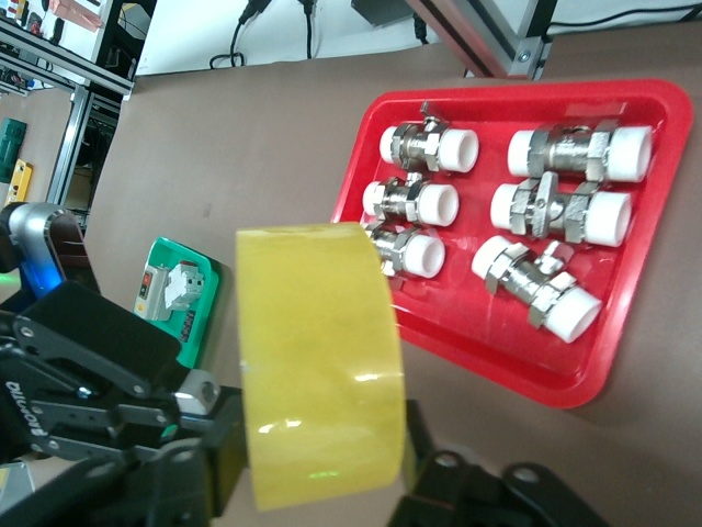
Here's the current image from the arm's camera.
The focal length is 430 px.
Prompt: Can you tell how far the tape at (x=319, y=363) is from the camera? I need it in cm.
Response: around 11 centimeters

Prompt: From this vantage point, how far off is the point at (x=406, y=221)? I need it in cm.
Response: around 45 centimeters

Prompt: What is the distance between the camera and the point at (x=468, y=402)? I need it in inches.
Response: around 16 inches

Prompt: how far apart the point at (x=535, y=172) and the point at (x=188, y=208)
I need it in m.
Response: around 0.70 meters

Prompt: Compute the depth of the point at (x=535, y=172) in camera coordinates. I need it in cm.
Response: around 36 centimeters

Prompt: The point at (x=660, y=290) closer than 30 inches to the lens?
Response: yep

